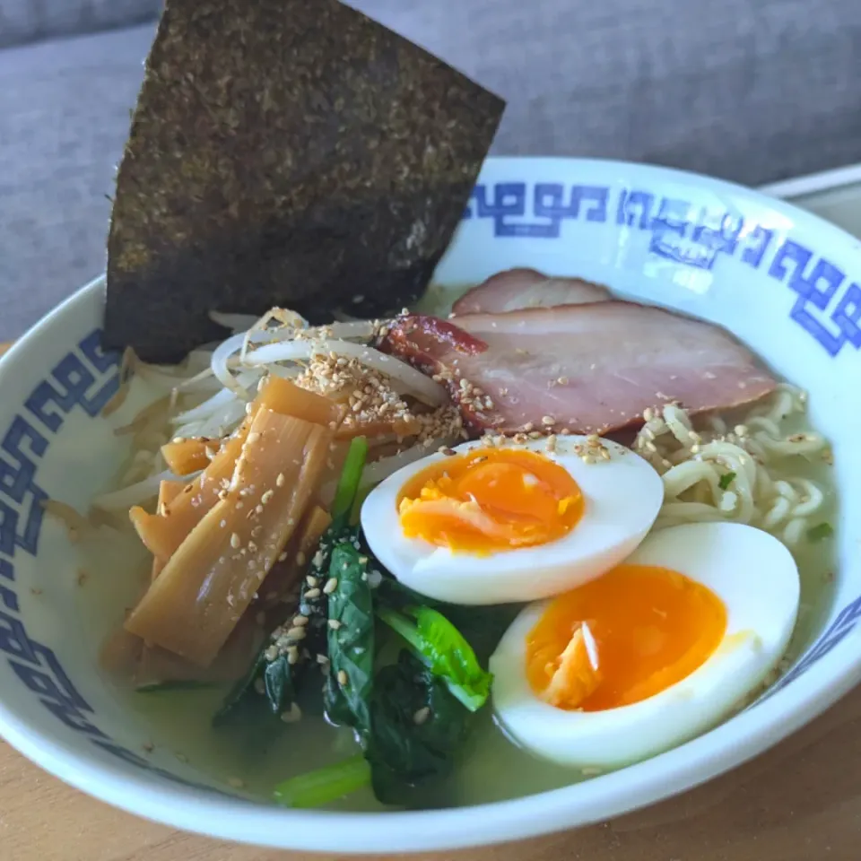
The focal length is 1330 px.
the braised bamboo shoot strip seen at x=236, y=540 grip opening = 1.4 cm
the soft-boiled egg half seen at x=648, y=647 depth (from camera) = 21.6 cm
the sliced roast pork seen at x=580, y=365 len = 8.2 cm
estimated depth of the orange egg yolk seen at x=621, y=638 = 21.7 cm
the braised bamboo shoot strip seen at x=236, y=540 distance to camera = 23.2 cm
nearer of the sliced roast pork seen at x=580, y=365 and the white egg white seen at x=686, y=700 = The white egg white
